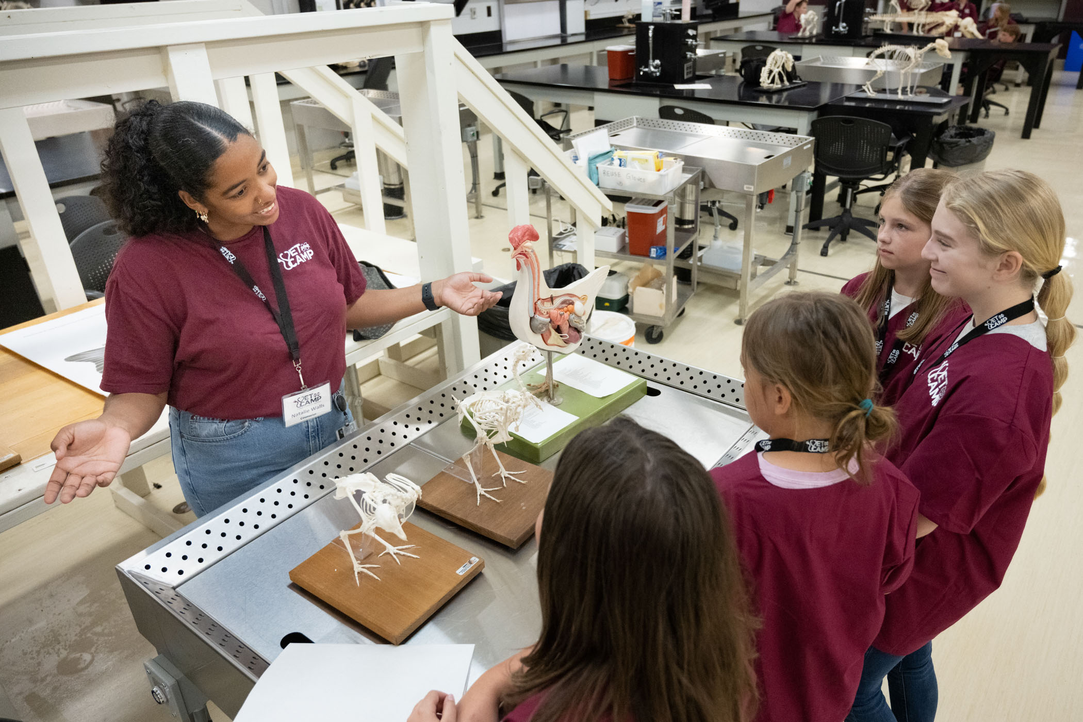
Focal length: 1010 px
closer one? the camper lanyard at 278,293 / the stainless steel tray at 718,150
the camper lanyard
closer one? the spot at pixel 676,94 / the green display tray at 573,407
the green display tray at 573,407
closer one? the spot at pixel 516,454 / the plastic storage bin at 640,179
the spot at pixel 516,454
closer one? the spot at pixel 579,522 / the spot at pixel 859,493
the spot at pixel 579,522
